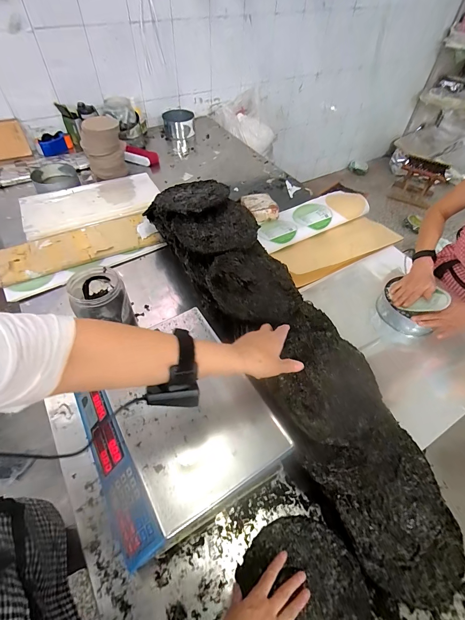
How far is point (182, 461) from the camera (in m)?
0.480
